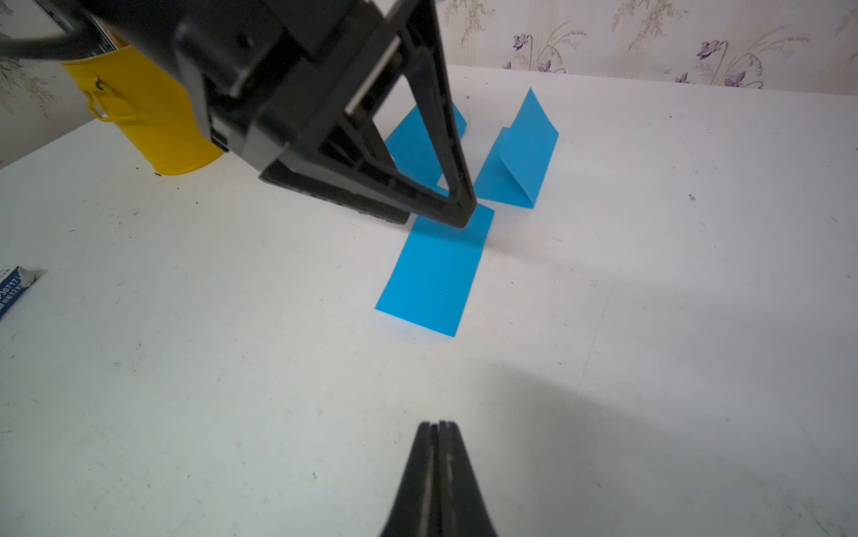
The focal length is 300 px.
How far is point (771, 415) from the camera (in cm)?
16.5
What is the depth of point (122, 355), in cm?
21.9
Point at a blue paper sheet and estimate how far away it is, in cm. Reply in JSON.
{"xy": [424, 297], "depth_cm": 22.5}
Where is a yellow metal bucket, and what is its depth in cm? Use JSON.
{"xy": [141, 99], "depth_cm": 29.9}
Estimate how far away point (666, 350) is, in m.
0.19
